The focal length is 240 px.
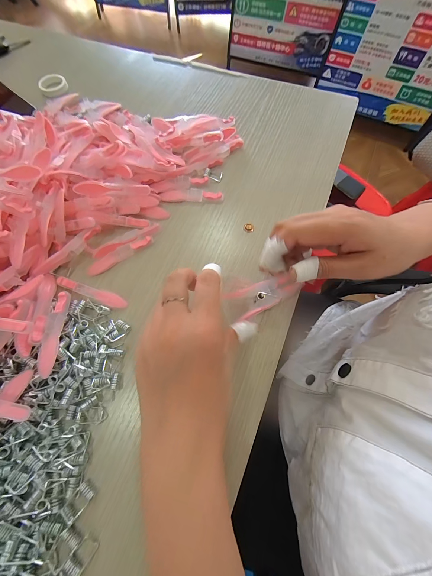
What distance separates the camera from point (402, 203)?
1001 millimetres

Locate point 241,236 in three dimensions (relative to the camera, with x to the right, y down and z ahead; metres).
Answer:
(0.029, -0.060, 0.272)

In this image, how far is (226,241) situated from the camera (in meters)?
0.27

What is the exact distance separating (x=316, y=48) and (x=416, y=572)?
1882mm

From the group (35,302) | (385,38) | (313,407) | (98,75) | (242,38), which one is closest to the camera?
(35,302)

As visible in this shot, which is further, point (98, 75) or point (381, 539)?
point (98, 75)

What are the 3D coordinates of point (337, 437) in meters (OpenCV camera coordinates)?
(0.094, 0.116, 0.182)

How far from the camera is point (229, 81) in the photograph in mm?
367

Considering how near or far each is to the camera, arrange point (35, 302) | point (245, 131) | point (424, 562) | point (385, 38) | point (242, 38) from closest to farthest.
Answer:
point (424, 562)
point (35, 302)
point (245, 131)
point (385, 38)
point (242, 38)

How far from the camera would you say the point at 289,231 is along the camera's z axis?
0.19 m

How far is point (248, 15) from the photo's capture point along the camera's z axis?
4.177 feet

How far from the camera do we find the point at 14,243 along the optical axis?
0.22 m

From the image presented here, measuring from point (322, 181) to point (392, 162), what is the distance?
133.5 cm

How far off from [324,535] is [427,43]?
1628 millimetres

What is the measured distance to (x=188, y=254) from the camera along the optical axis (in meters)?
0.27

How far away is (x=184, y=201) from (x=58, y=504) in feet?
1.00

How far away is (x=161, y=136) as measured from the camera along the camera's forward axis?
30.0 centimetres

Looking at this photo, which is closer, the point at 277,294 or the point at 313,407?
the point at 277,294

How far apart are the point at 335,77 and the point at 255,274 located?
4.820 ft

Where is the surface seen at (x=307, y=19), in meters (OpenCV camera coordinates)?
(0.470, -1.378, 1.206)

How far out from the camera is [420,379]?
0.17m

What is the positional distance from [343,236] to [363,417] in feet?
0.45

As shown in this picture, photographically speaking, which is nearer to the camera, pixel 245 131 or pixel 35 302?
pixel 35 302
